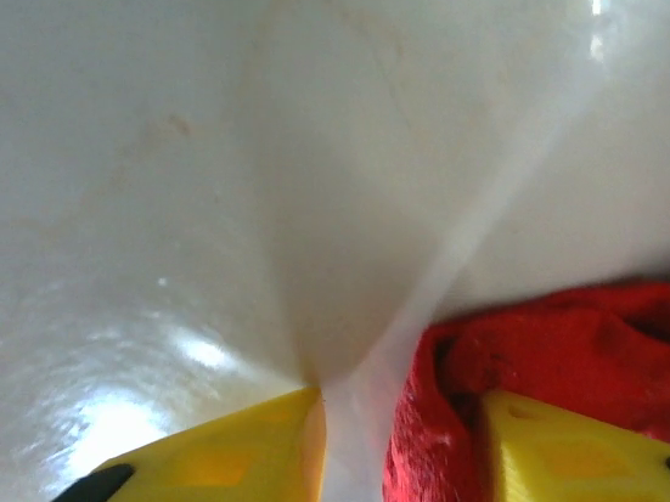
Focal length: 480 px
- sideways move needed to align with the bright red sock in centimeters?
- Roughly 5.6 centimeters to the right.
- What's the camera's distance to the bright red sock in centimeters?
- I'd say 10.1 centimeters.
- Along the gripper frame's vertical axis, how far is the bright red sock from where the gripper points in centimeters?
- Around 0.4 centimeters up, I think.
